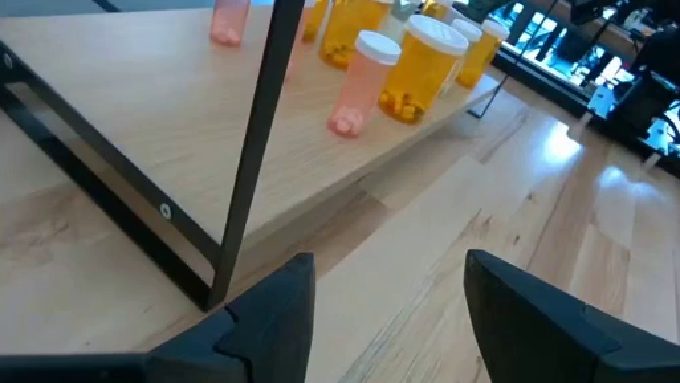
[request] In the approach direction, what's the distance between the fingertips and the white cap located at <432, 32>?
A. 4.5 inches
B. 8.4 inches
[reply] B
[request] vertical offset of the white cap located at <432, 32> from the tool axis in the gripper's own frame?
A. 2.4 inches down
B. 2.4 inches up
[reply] B
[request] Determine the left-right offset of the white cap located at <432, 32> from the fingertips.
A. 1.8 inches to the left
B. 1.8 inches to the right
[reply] B
